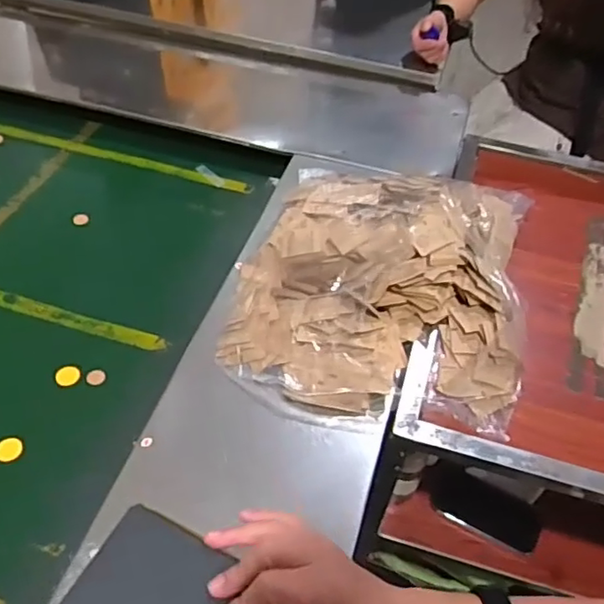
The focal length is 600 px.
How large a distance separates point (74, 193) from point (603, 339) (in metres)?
0.847

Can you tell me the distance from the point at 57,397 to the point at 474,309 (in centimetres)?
56.3

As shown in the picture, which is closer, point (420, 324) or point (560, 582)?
point (420, 324)

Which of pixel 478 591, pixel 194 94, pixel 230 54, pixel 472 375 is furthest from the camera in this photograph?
pixel 194 94

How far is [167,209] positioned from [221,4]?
0.950m

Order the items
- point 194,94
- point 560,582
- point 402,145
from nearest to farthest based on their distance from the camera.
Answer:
point 560,582
point 402,145
point 194,94

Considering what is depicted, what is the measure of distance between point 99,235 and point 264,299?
0.351m

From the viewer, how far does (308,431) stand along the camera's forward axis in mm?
699

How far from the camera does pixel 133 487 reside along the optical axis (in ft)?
2.180

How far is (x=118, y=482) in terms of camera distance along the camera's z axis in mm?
664

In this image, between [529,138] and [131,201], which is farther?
[529,138]

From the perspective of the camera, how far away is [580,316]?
2.624 ft

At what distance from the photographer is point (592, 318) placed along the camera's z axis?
2.579 ft

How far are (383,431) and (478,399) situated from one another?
12.0 cm

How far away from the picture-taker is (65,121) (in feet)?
3.889

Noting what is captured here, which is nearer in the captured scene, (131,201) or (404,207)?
(404,207)

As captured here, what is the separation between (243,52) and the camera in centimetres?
132.1

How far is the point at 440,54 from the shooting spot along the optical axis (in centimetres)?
114.1

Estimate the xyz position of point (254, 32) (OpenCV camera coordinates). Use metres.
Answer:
(-0.154, -0.872, 1.983)

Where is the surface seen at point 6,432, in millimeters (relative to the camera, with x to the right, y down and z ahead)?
(-387, 172, 795)

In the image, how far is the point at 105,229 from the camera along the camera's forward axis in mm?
991

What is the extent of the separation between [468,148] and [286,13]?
1079mm

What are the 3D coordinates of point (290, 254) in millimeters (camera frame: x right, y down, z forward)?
(-16, -65, 822)
